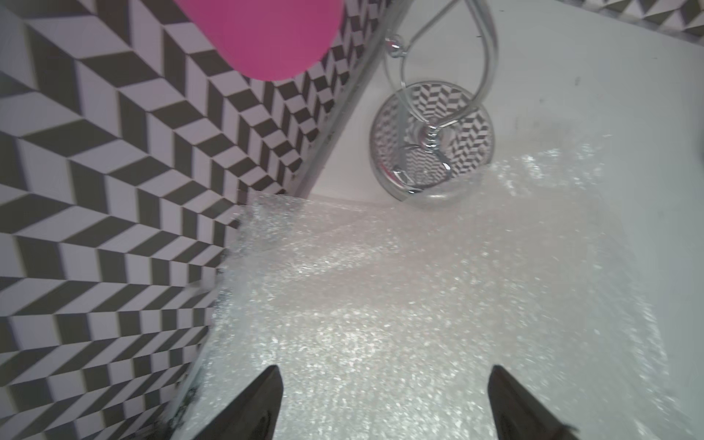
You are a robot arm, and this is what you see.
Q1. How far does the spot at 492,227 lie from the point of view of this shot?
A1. about 275 mm

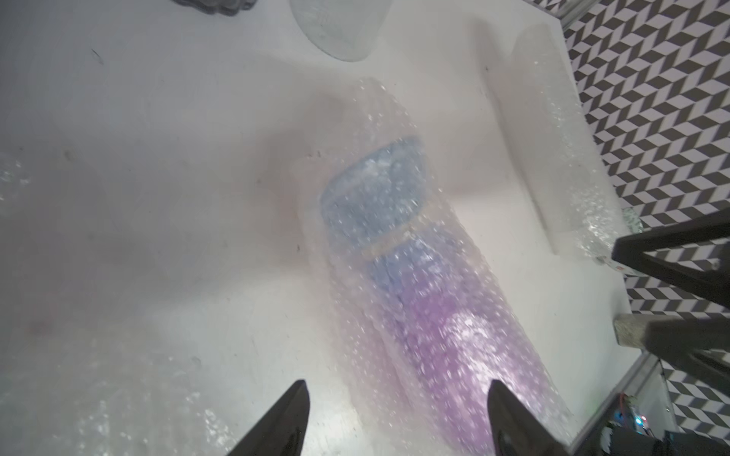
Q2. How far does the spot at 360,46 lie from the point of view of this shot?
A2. about 291 mm

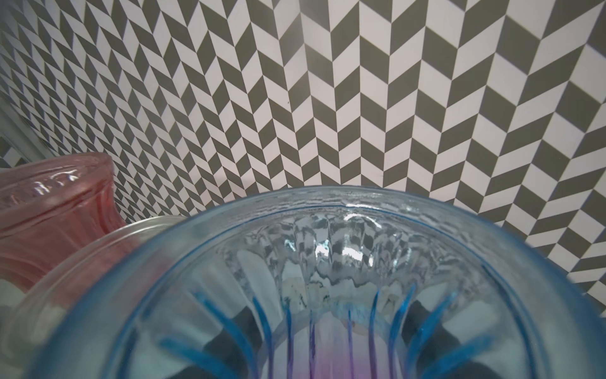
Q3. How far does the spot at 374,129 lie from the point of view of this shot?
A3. about 222 mm

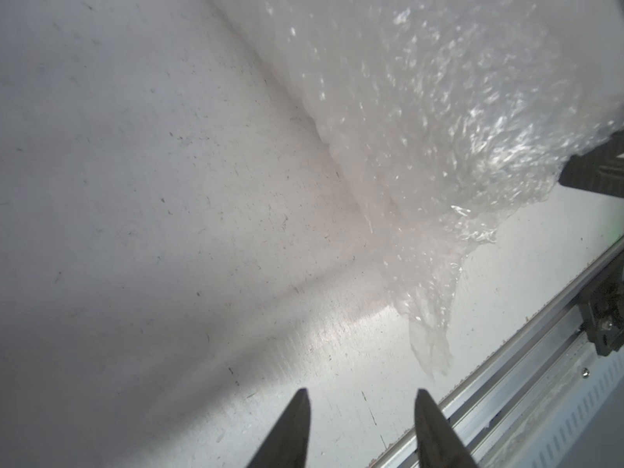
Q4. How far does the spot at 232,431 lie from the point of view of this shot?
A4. about 142 mm

